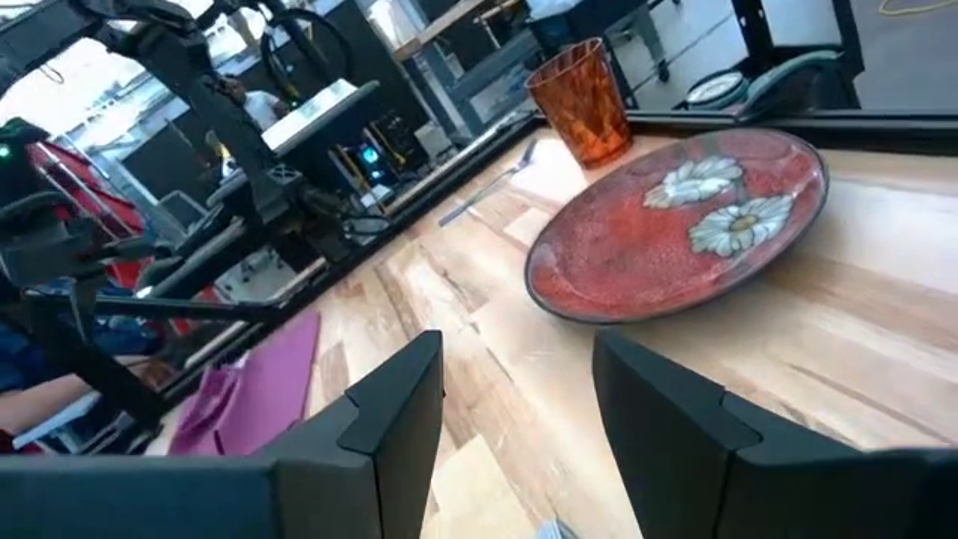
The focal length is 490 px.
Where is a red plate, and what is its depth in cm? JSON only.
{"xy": [674, 229], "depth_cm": 36.1}
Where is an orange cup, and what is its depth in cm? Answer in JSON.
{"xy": [571, 84], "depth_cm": 51.0}
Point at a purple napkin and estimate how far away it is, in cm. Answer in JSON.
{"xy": [247, 403], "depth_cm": 56.5}
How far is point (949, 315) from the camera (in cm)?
21.9
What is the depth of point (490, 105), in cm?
341.8
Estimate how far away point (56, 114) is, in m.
3.127
